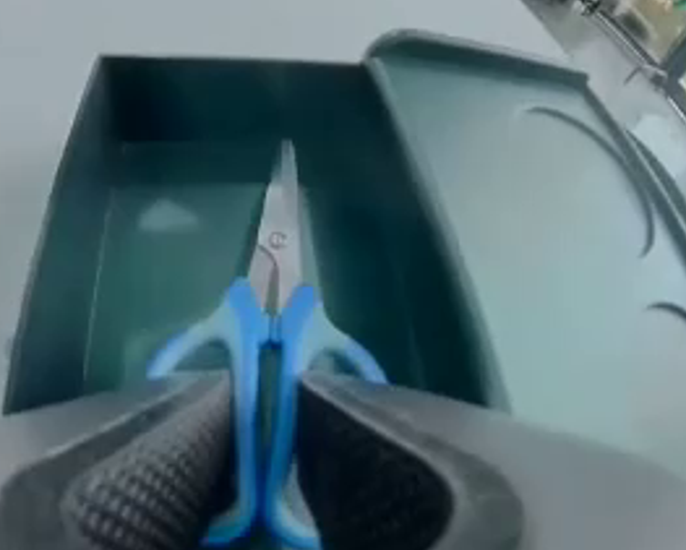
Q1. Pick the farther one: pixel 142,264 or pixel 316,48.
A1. pixel 316,48

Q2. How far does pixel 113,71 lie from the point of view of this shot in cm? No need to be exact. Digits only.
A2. 14

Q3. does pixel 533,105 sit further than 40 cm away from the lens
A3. No.

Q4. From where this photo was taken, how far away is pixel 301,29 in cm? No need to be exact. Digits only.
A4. 27

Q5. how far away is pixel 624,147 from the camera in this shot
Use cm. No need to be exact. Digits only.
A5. 19

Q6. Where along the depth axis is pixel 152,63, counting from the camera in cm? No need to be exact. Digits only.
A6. 14

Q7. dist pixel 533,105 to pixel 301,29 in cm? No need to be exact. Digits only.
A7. 19

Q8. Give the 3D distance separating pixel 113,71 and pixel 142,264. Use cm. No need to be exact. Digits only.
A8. 9

